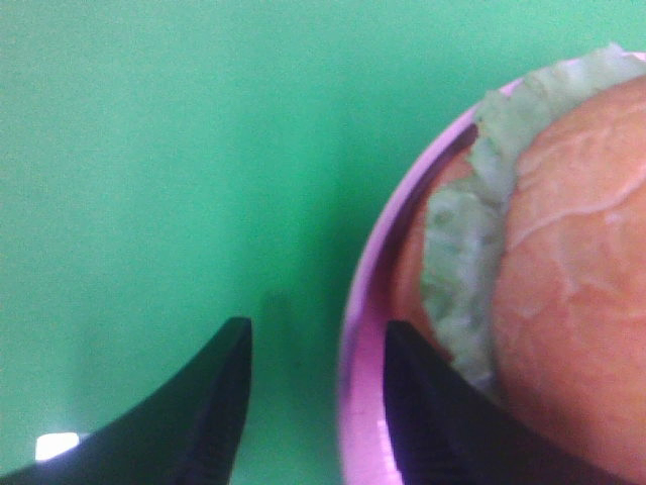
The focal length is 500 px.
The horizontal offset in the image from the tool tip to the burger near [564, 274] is 40 millimetres to the right.
